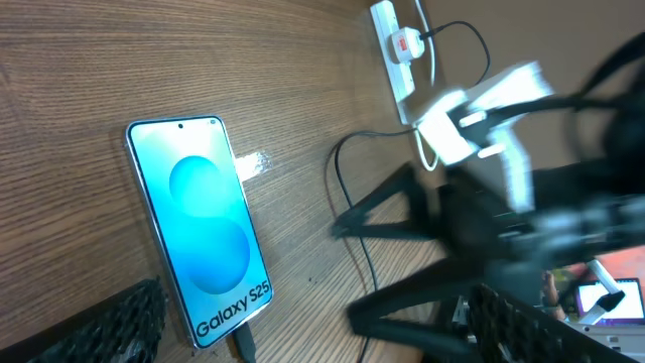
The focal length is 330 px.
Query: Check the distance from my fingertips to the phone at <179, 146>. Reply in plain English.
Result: The fingertips are 15.8 cm from the phone at <179, 146>.
